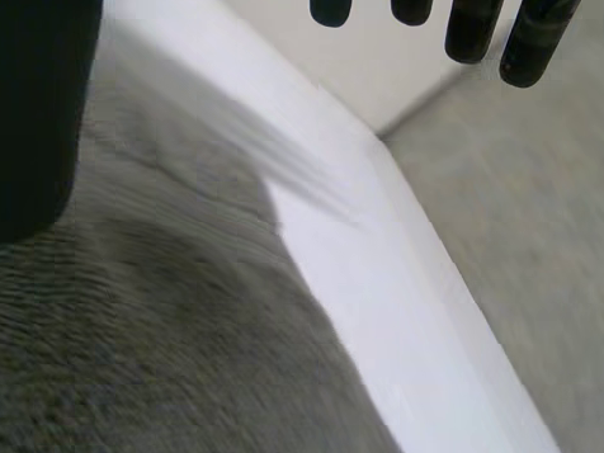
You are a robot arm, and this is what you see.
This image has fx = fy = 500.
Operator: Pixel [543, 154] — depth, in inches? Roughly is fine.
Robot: Approx. 28 in
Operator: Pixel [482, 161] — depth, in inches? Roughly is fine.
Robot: Approx. 30 in
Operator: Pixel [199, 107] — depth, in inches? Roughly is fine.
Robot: Approx. 15 in
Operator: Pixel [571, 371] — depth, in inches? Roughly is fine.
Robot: Approx. 24 in
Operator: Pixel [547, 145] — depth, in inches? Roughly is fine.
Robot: Approx. 28 in
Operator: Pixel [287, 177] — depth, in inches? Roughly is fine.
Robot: Approx. 18 in
